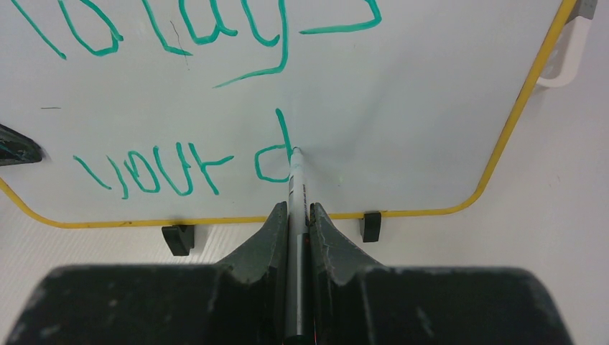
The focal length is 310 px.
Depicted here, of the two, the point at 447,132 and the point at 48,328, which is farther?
the point at 447,132

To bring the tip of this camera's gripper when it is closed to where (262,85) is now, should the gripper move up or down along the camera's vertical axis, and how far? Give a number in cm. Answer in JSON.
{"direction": "up", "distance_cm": 6.6}

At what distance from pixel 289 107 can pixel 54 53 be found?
0.414 feet

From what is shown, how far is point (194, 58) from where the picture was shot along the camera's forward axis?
163 mm

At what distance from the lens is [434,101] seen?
0.593ft

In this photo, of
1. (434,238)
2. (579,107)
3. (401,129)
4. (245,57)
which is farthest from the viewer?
(579,107)

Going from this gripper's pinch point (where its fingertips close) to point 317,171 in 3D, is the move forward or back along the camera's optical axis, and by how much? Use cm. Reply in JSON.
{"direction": "forward", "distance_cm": 6.7}

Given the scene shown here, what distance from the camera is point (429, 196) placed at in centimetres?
23.2

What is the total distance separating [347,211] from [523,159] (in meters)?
0.18

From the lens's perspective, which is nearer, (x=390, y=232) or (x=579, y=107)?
(x=390, y=232)

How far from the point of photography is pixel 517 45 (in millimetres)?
159

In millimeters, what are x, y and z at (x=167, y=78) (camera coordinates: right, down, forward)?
(-75, -52, 170)

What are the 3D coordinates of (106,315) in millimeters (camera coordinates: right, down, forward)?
(-19, 14, 30)

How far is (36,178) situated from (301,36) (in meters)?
0.21

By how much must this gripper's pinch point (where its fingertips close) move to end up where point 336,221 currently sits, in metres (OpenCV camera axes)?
(0.031, 0.026, 0.124)

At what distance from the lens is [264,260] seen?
0.260ft

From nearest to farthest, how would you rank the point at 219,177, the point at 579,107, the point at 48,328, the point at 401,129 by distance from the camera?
the point at 48,328
the point at 401,129
the point at 219,177
the point at 579,107

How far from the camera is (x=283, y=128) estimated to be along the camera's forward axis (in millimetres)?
192

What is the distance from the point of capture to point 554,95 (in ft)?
1.00

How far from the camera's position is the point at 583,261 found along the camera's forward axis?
0.889 feet

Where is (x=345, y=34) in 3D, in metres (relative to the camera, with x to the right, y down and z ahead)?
(0.022, -0.070, 0.155)

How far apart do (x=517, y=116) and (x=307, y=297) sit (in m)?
0.18

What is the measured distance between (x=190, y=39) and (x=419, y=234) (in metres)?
0.23

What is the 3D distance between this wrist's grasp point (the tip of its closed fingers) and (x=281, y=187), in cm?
7.8

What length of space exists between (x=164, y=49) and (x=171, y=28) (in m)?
0.01

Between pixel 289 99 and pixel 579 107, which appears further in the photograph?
pixel 579 107

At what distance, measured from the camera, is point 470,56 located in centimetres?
16.3
